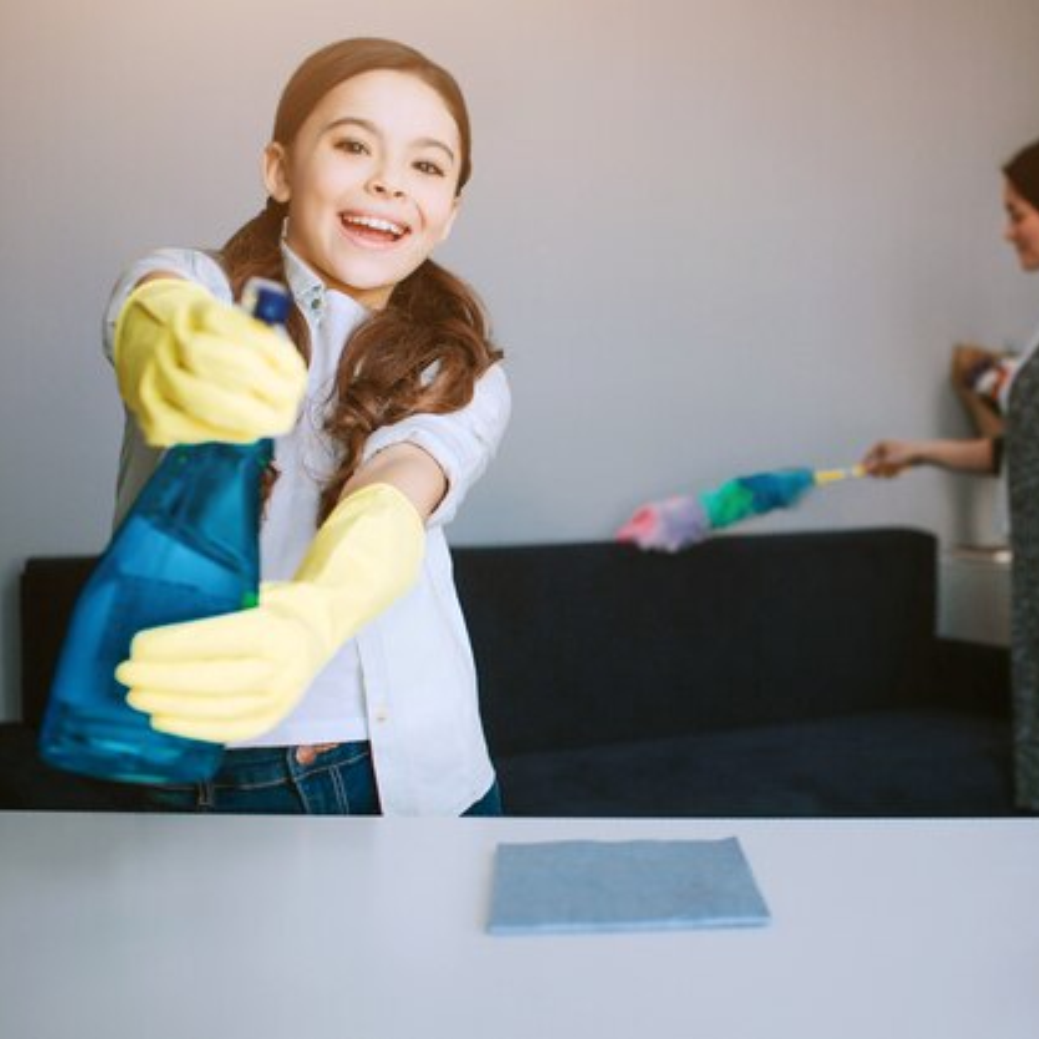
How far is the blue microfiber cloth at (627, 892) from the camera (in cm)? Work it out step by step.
Opposite edges: (489, 890), (758, 885)
Physical size ≈ 17.0 cm
Size in pixels = √((758 - 489)² + (890 - 885)²) = 269 px
Focal length ≈ 1390 px
Depth = focal length × physical size / size in pixels = 1390 × 17.0 / 269 = 87.8 cm
